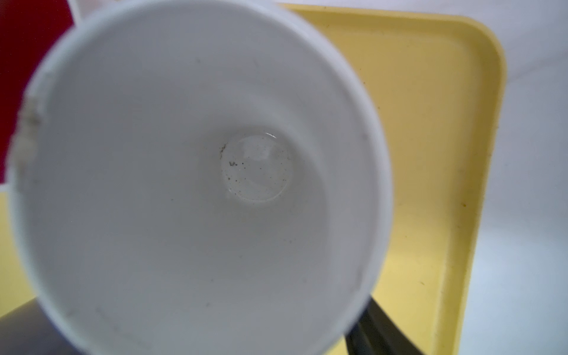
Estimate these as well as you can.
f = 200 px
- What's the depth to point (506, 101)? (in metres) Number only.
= 0.133
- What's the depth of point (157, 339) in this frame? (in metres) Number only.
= 0.051
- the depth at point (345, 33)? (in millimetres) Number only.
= 132
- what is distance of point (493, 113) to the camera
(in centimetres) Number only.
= 12.2
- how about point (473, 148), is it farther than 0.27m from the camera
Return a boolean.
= False
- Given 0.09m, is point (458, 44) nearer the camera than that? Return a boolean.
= False
